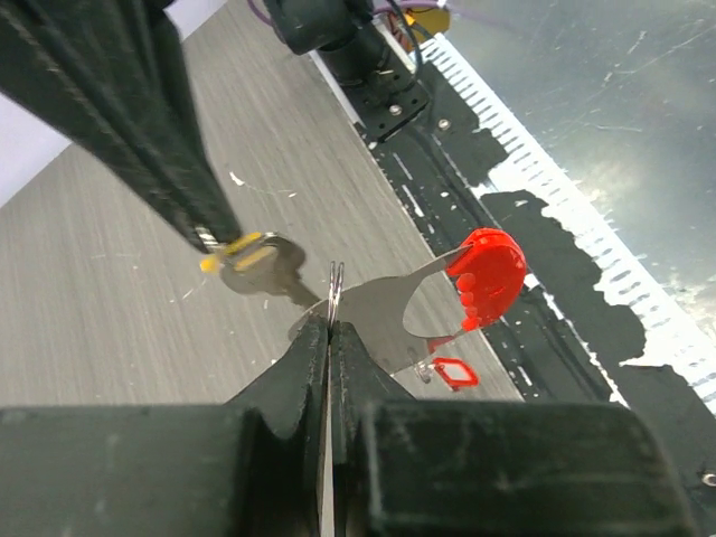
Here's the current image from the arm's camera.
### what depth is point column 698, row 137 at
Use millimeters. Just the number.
382

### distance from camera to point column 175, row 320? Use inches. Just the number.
22.0

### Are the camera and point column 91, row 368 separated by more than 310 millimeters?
Yes

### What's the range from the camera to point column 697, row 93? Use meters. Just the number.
0.391

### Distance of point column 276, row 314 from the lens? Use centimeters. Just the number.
50.1

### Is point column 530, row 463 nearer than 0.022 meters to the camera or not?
No

